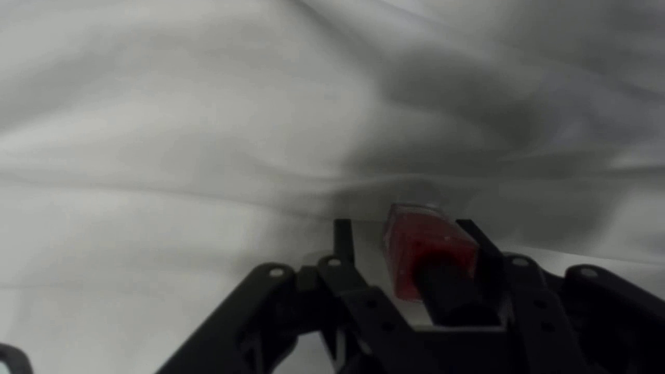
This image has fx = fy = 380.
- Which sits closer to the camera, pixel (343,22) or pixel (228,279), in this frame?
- Pixel (343,22).
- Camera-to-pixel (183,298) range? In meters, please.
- 0.190 m.
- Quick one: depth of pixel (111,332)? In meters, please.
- 0.196 m.
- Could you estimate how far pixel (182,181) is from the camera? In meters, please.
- 0.176 m.
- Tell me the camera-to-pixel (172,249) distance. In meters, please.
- 0.184 m.
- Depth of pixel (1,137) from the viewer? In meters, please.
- 0.174 m.
